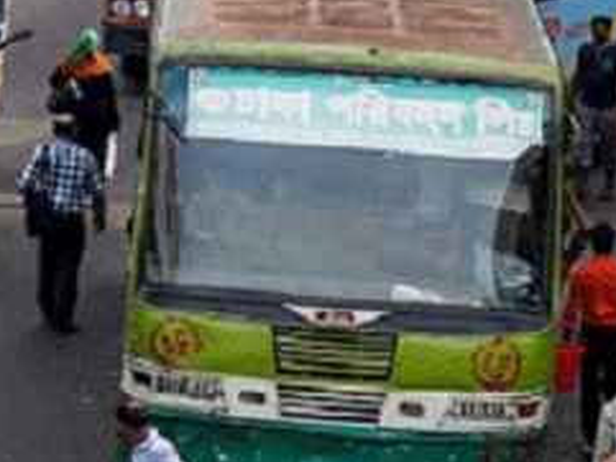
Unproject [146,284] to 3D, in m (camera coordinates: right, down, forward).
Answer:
(-0.79, 0.26, 20.47)

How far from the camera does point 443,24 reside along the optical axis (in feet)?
71.6

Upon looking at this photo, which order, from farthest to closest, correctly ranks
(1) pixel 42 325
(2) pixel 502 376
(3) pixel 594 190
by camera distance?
(3) pixel 594 190 > (1) pixel 42 325 > (2) pixel 502 376

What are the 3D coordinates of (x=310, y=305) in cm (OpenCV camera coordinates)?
(1, 36, 2019)

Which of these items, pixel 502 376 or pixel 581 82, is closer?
pixel 502 376

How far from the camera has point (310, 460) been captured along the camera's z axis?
20.3m

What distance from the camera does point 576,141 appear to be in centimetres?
3033

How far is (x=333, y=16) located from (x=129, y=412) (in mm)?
4296

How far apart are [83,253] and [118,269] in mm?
1446

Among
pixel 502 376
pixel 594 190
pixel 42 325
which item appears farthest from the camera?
pixel 594 190

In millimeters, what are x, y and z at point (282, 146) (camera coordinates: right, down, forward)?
(-127, -418, 20679)

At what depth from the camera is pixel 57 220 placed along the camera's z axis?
998 inches

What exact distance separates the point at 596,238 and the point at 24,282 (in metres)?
6.24

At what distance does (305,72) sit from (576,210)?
11.5 ft

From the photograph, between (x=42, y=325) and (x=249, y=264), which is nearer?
(x=249, y=264)

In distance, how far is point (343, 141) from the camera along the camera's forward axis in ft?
67.8

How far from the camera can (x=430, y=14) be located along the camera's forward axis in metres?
22.1

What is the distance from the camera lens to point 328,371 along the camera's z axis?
20199 mm

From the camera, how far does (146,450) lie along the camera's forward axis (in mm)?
17968

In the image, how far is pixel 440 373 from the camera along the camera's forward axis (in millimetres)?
20206

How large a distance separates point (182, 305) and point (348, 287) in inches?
32.0

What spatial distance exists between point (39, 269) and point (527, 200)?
20.5ft
